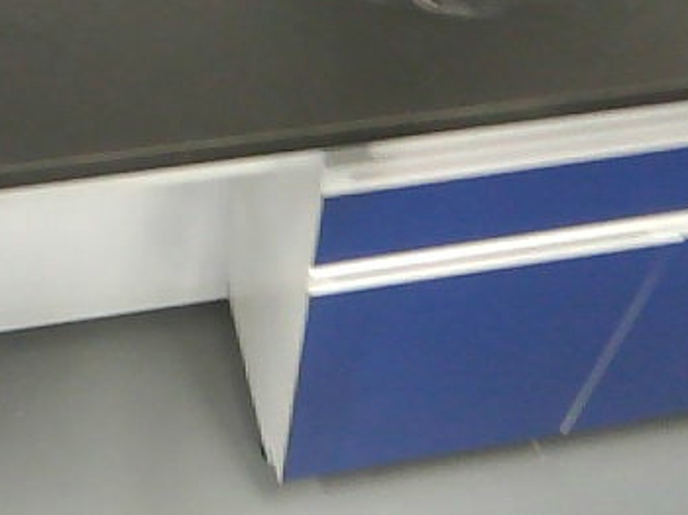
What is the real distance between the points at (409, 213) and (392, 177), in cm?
5.0
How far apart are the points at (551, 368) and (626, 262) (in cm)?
19.9
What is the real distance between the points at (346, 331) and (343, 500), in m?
0.46
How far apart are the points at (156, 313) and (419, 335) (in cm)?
58.4
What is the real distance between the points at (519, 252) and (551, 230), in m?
0.04
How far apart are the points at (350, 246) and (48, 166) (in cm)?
31.1
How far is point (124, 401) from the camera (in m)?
1.46
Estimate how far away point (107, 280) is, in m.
1.44
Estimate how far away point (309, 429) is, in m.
1.15
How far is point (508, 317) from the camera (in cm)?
104.0
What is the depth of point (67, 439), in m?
1.42
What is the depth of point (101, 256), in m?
1.40
